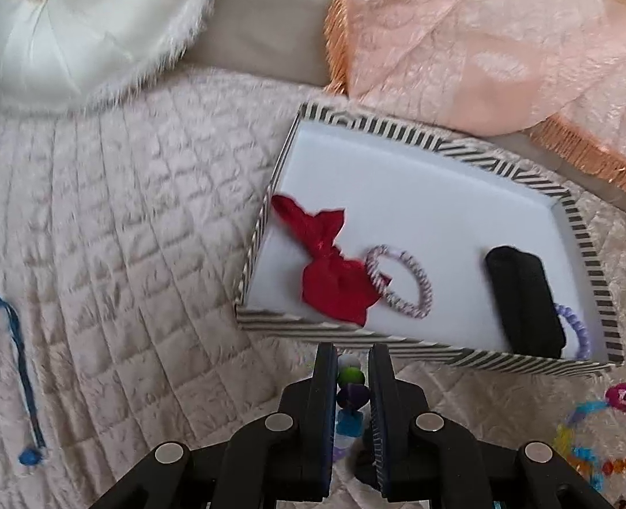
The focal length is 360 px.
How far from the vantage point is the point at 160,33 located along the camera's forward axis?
31.4 centimetres

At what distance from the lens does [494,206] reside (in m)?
0.347

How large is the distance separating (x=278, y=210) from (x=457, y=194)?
20.1cm

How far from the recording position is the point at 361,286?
0.793ft

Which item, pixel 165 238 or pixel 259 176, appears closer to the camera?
pixel 165 238

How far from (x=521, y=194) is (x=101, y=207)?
0.445 m

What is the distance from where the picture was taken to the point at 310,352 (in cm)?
23.0

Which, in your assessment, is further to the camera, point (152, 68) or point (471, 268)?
point (152, 68)

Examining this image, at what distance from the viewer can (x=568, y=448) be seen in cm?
20.2

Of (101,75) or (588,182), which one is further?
(588,182)

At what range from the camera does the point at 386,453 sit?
7.0 cm

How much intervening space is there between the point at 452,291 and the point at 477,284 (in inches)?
1.15

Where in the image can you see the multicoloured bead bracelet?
(352, 390)

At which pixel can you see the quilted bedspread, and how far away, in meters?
[124, 263], 0.248 meters

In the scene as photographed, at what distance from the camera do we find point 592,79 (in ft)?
0.995

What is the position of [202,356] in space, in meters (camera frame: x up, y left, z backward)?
(-0.065, 0.072, -0.216)

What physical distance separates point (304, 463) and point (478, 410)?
20.3cm

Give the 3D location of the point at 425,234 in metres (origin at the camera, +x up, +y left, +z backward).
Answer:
(0.019, -0.099, -0.305)

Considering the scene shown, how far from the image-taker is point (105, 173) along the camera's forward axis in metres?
0.296
